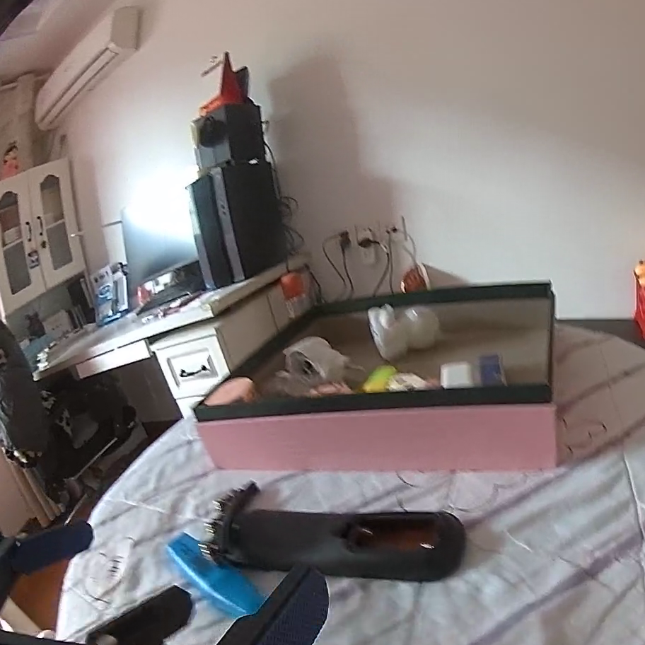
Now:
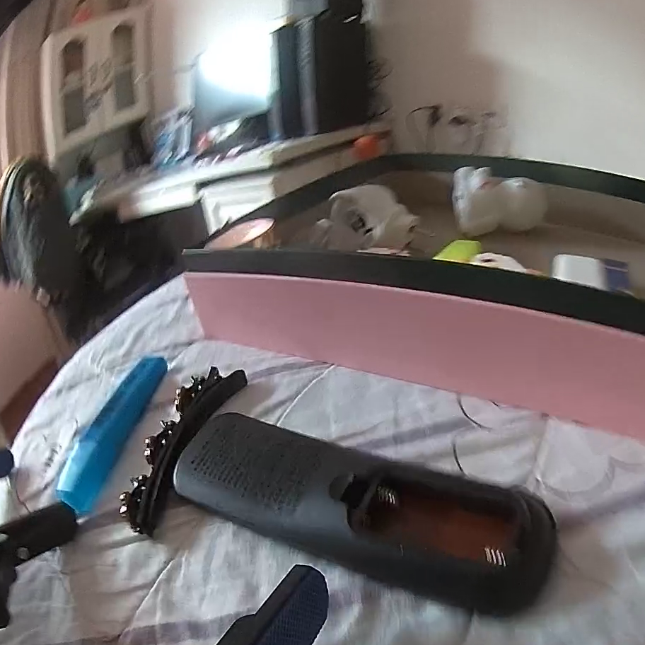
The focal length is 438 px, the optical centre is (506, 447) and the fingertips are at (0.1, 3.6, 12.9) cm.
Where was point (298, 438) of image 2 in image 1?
[305, 514]
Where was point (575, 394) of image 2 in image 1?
[468, 453]
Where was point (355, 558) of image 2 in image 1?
[353, 565]
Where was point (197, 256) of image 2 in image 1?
[202, 411]
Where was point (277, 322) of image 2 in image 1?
[268, 450]
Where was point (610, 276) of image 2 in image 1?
[483, 369]
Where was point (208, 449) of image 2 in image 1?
[250, 531]
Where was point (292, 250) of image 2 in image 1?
[268, 399]
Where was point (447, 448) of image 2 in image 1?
[395, 501]
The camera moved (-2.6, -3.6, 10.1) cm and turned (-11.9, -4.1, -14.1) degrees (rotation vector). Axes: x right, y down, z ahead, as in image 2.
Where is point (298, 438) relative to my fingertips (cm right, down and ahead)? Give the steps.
Match in image 1: (305, 514)
Lens distortion: noticeable, but triangulation still works here
Corrected for the turn = (305, 514) rotated by (11.9, 4.1, 14.1) degrees = (342, 377)
Parallax in y = 377 - 438 = -61 px
Pixels from centre = 377 - 447 = -70 px
Depth = (focal length · move down - pixels from centre · move ahead) / parallax = (438 · (-3.6) - (-70) · 10.1) / (-61) = (-1576.8 - (-707)) / (-61) = -869.8 / (-61) = 14.3 cm
Right of the camera ≈ -7.4 cm
Down from the camera ≈ -0.3 cm
From the fingertips = (right, down, depth) - fingertips = (-7.4, -0.3, 14.3) - (0.1, 3.6, 12.9) = (-7.5, -3.9, 1.4) cm
Is that point where the fingertips would close? no
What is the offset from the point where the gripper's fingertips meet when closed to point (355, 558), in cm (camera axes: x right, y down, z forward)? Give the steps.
Match in image 1: (353, 565)
Lens distortion: noticeable, but triangulation still works here
Corrected for the turn = (353, 565) rotated by (11.9, 4.1, 14.1) degrees = (378, 436)
Parallax in y = 436 - 558 = -122 px
Pixels from centre = 436 - 447 = -11 px
Depth = (focal length · move down - pixels from centre · move ahead) / parallax = (438 · (-3.6) - (-11) · 10.1) / (-122) = (-1576.8 - (-111.1)) / (-122) = -1465.7 / (-122) = 12.0 cm
Right of the camera ≈ -4.4 cm
Down from the camera ≈ 3.2 cm
From the fingertips = (right, down, depth) - fingertips = (-4.4, 3.2, 12.0) - (0.1, 3.6, 12.9) = (-4.5, -0.4, -0.9) cm
Is that point where the fingertips would close? maybe
